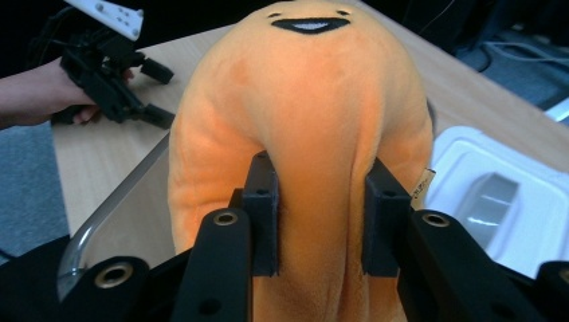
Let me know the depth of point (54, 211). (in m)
Approximately 0.956 m.
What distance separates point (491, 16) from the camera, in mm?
About 1383 mm.
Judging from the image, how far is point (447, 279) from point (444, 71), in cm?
Roughly 50.5 cm.
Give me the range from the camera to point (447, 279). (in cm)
I'd estimate 5.2 cm.
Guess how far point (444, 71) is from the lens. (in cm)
Roughly 47.0 cm.
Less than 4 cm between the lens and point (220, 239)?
no
